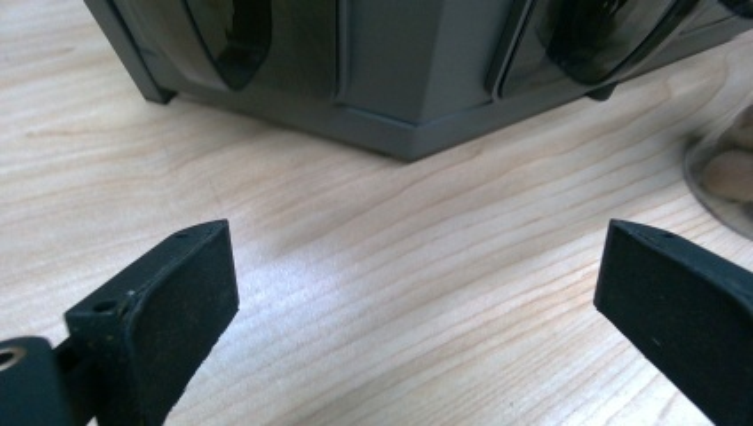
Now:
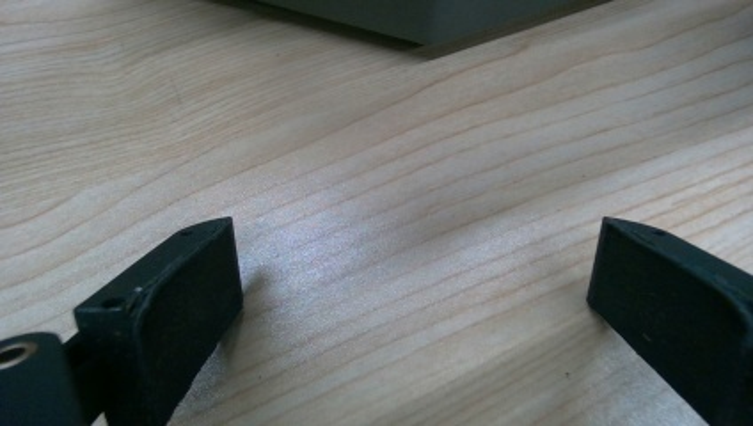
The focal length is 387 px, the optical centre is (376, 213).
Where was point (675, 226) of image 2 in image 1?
hidden
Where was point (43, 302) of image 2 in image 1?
hidden
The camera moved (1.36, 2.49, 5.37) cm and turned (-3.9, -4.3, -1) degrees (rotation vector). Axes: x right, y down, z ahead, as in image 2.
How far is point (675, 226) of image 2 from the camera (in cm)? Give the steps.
Same point in image 1: hidden, so can't triangulate
Depth ≈ 13.8 cm
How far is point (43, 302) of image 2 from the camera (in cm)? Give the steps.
Same point in image 1: hidden, so can't triangulate
Depth ≈ 12.7 cm
